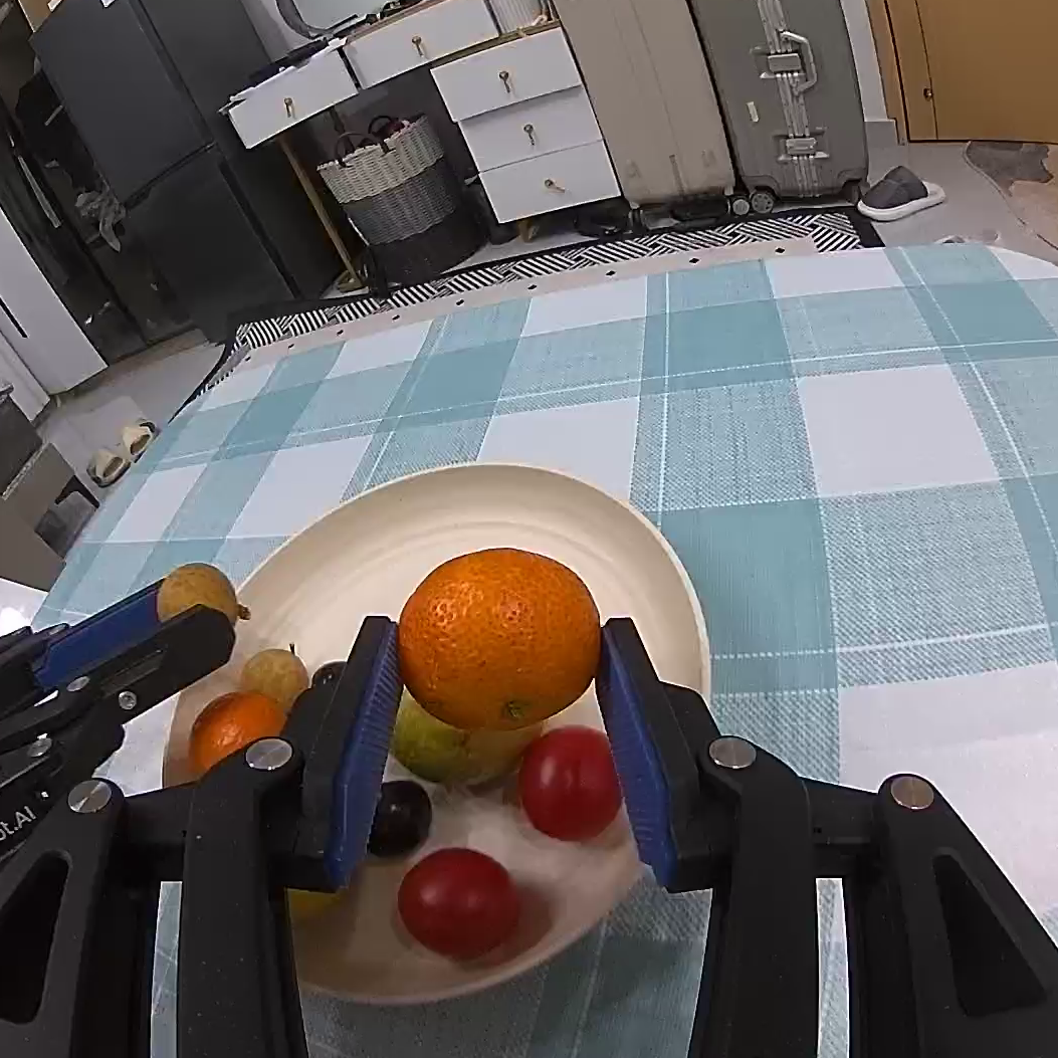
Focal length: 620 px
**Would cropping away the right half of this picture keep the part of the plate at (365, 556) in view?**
Yes.

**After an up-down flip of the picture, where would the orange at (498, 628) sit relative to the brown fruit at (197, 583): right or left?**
Right.

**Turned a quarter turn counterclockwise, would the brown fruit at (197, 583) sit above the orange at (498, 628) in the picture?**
No.

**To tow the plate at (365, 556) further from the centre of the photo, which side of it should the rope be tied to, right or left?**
Left.

